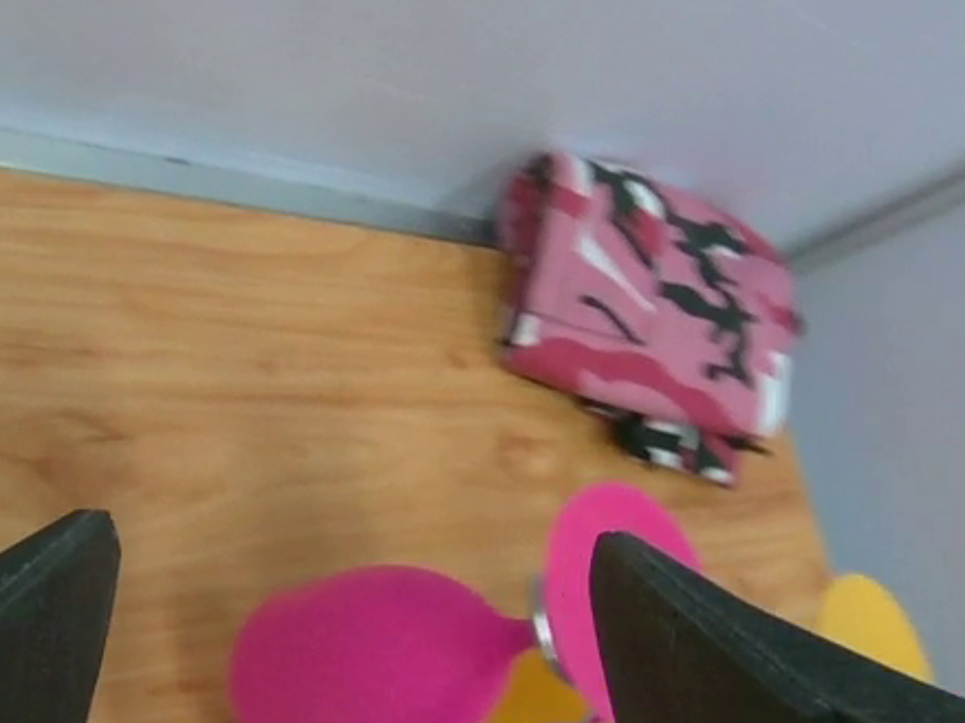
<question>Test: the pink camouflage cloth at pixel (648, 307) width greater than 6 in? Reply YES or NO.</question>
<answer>YES</answer>
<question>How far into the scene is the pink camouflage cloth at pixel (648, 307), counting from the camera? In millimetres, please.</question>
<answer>roughly 655 mm</answer>
